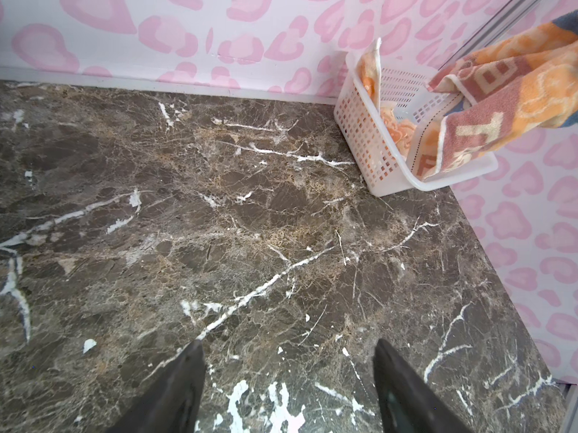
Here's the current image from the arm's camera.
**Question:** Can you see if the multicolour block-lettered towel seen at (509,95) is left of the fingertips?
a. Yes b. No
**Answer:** b.

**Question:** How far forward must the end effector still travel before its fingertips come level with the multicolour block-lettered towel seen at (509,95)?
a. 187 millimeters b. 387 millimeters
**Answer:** a.

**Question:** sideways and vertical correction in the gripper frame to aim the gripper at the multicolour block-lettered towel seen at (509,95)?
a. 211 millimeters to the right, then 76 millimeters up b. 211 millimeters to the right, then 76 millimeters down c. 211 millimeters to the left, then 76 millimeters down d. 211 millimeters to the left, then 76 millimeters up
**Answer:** a.

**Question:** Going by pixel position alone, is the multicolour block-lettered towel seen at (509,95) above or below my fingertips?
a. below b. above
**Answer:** b.

